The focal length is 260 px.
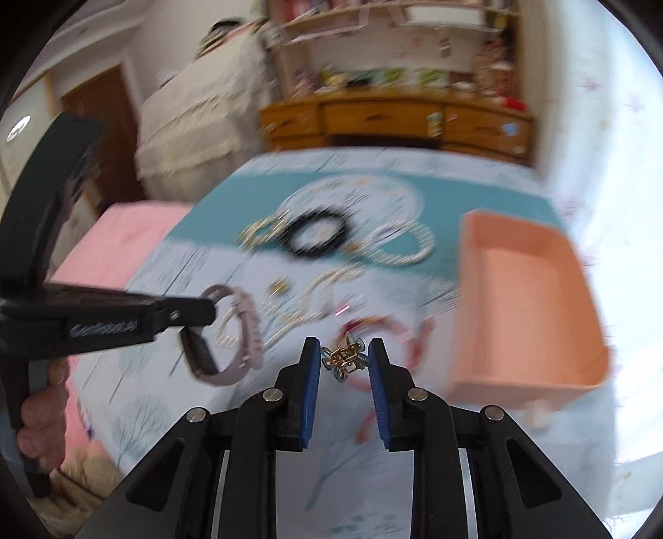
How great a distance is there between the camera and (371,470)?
131 mm

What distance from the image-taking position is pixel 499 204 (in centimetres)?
29.1

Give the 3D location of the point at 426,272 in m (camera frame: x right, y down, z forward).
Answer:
(0.081, -0.013, 0.233)

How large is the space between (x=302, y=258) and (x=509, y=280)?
0.216m

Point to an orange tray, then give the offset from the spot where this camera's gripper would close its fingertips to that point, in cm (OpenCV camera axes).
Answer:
(526,307), offset (16.5, -1.7, 5.5)

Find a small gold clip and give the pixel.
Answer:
[344, 359]

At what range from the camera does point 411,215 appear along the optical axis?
296mm

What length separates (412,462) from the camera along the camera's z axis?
130mm

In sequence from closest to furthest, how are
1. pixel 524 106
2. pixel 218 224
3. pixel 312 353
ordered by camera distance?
pixel 312 353 → pixel 218 224 → pixel 524 106

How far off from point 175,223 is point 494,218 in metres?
0.889

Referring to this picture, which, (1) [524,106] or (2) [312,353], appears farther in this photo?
(1) [524,106]

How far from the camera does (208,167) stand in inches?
47.38

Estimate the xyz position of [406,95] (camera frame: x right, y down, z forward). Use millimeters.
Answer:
(231, -683, 701)

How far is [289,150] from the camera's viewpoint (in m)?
1.078

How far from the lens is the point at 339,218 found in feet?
1.023

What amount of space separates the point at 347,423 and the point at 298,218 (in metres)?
0.249

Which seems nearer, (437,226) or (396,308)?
(396,308)

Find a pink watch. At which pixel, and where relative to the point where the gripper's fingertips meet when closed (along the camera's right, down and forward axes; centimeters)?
(232, 336), offset (-10.4, 1.1, 9.0)

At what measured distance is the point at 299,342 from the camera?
0.205 meters

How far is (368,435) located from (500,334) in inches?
5.10
